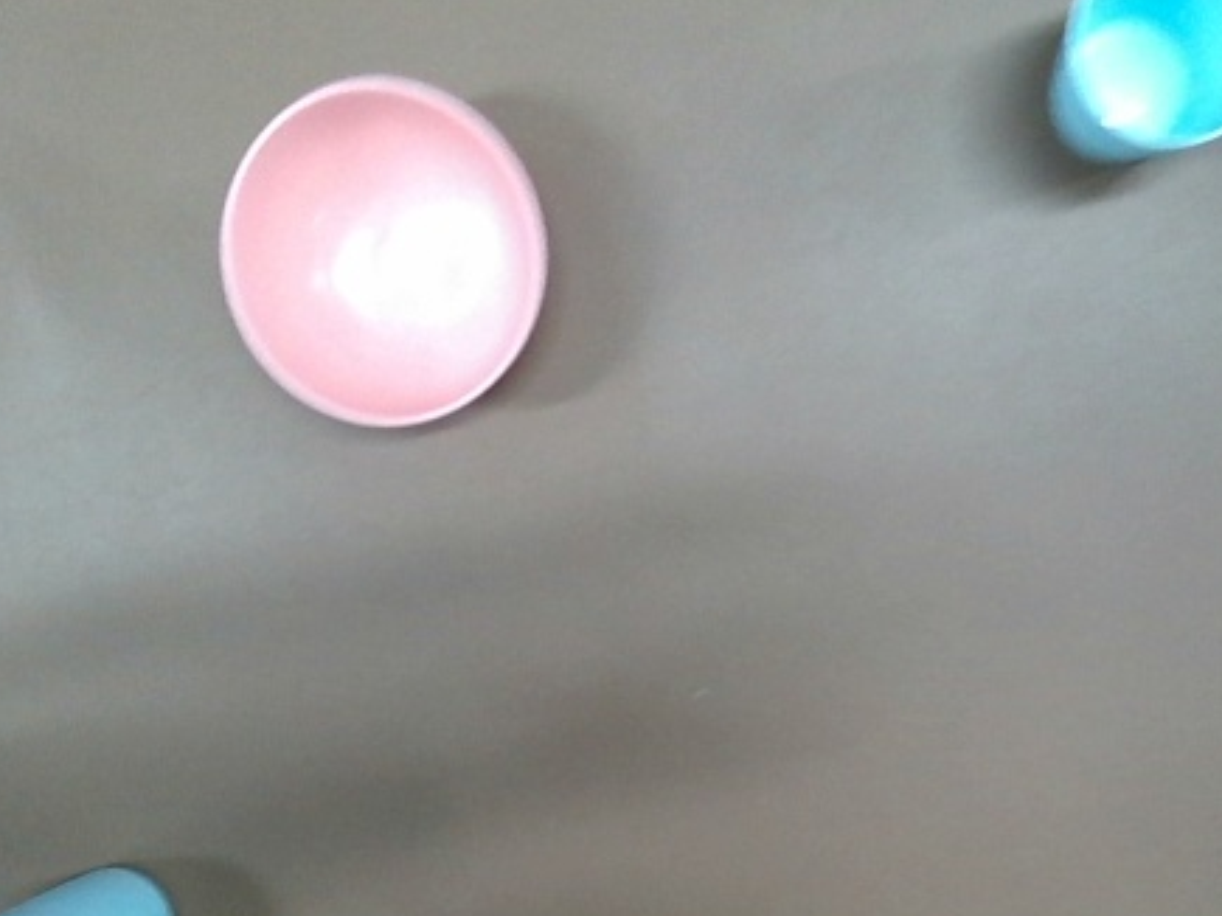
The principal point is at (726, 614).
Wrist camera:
(1) What would the coordinates of the sky-blue cup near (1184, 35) be in the camera's reference frame (x right, y down, z forward), in inches?
Solution: (7.2, -9.1, 17.0)
